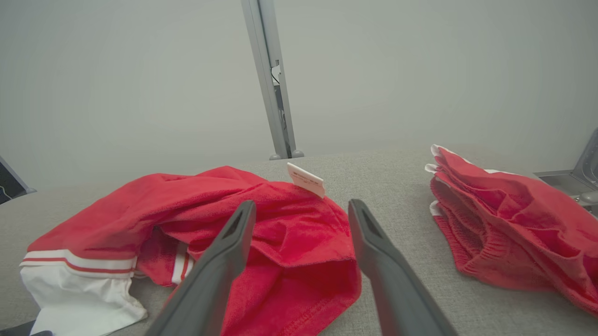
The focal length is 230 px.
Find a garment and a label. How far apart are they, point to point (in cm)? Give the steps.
Garment: pixel (520, 231), depth ≈ 13.7 cm
Label: pixel (306, 180), depth ≈ 15.1 cm
Offset in the image plane ≈ 13.5 cm
Depth offset = 15.1 − 13.7 = 1.4 cm
Straight-line distance = √(offset in the image plane² + depth offset²) = √(13.5² + 1.4²) = 13.6 cm
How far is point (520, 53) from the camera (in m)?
0.551
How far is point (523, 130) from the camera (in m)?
0.662
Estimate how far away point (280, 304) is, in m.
0.155
